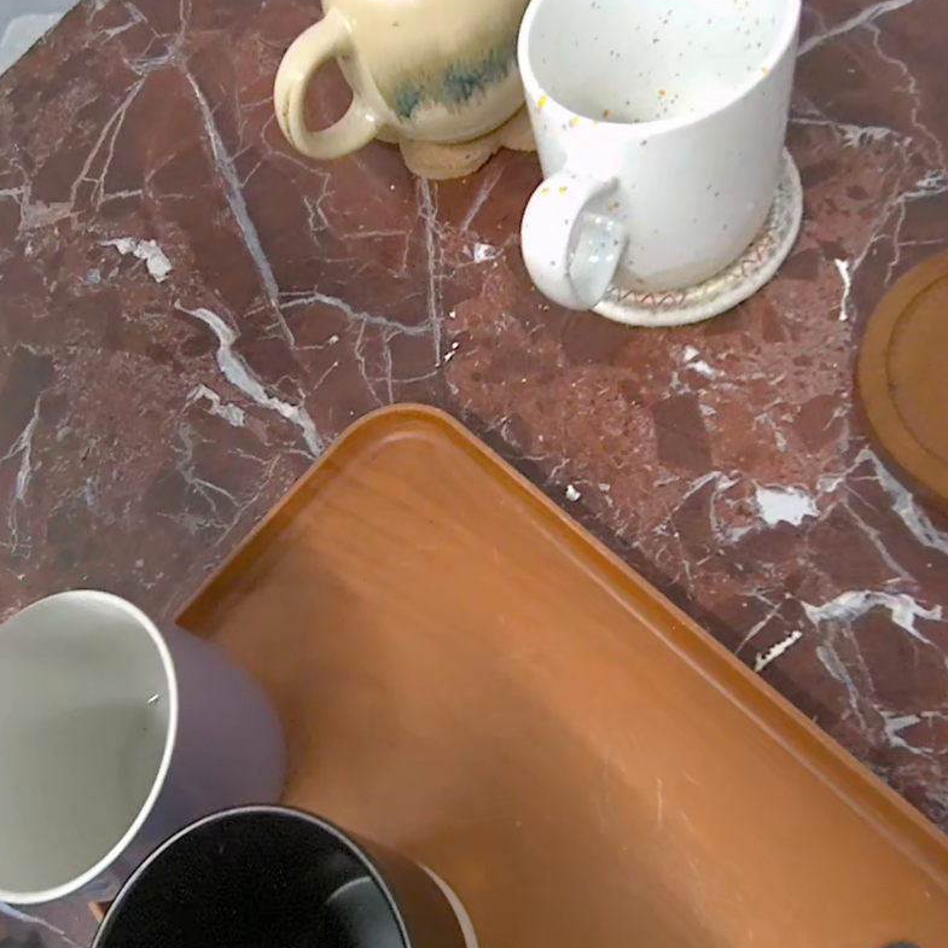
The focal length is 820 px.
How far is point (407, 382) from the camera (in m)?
0.368
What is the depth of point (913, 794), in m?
0.259
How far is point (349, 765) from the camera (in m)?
0.309
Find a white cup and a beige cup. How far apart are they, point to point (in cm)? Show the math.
White cup: pixel (662, 15), depth: about 30.9 cm
Beige cup: pixel (429, 25), depth: about 32.4 cm
Gap across the image: about 8.9 cm
Depth gap = 32.4 - 30.9 = 1.5 cm
Total distance = sqrt(gap across the image^2 + depth gap^2) = sqrt(8.9^2 + 1.5^2) = 9.0 cm
